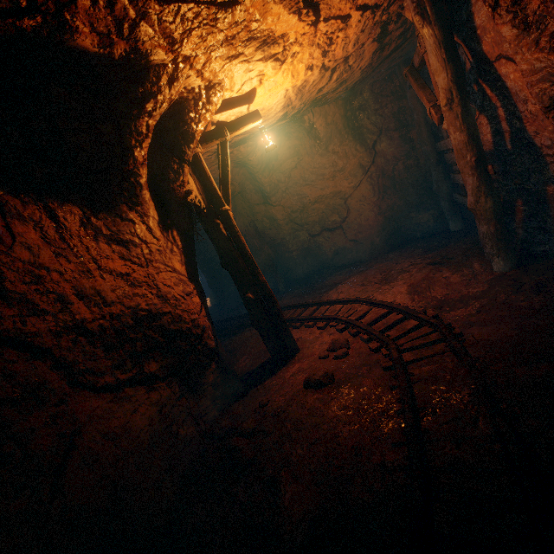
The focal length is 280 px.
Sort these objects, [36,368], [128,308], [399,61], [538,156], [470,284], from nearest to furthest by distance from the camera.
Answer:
[36,368] < [128,308] < [538,156] < [470,284] < [399,61]

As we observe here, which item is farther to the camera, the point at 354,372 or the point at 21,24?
the point at 354,372

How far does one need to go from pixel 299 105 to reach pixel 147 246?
15.8 feet

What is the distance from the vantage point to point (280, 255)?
1027cm

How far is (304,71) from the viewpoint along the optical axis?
461cm

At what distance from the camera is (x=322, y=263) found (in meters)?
10.1

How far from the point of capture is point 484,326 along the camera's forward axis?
3.79 meters

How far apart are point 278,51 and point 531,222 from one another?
4883mm

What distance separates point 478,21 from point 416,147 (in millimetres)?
4144

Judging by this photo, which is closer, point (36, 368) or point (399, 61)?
point (36, 368)

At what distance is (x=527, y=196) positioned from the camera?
14.9ft

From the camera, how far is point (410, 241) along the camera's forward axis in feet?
27.9

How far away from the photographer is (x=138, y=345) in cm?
346

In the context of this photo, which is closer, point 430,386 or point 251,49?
point 430,386

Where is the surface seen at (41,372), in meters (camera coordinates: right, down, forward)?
(-2.16, 0.88, 2.54)

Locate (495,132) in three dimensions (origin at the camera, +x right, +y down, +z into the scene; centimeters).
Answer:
(371, -246, 471)

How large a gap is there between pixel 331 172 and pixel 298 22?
4942mm

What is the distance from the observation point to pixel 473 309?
168 inches

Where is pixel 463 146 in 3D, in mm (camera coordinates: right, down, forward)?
(2909, -2032, 4320)

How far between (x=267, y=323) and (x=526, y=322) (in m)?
3.70

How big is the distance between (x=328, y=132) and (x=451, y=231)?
4469 millimetres

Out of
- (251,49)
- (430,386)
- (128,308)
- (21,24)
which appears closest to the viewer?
(21,24)

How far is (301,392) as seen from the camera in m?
3.97
